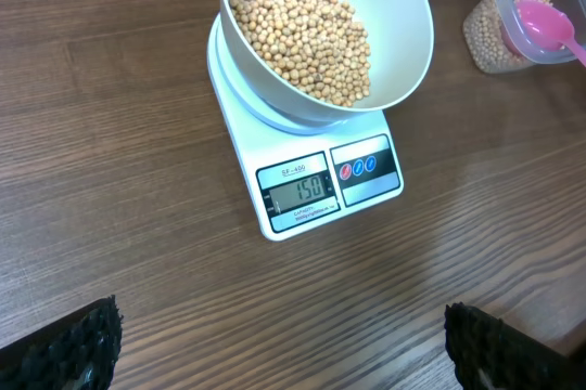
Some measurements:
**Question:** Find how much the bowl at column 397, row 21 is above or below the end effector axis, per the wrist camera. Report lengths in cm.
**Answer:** 7.5 cm up

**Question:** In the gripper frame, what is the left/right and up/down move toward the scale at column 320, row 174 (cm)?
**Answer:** 2.5 cm to the right / 4.8 cm down

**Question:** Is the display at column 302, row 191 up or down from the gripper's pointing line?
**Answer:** Down

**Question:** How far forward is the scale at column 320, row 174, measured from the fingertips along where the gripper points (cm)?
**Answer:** About 21.6 cm

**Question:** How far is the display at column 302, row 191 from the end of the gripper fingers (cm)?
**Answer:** About 21.0 cm

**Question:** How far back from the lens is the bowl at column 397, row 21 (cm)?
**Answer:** About 29.7 cm

